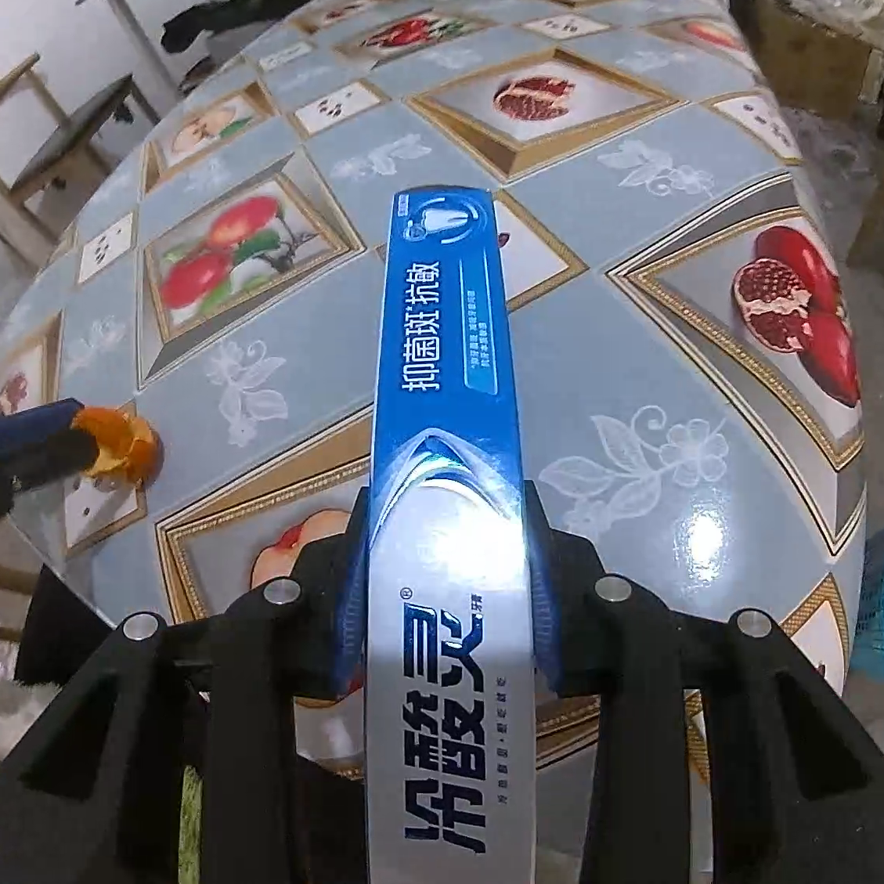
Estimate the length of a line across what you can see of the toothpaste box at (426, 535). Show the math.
Actual span ~ 3.2 cm
Edges: (369, 537), (524, 534)
Span in pixels = sqrt((524 - 369)**2 + (537 - 534)**2) = 155 px
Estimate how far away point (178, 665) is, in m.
0.07
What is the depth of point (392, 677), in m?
0.08
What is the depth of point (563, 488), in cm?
14.2
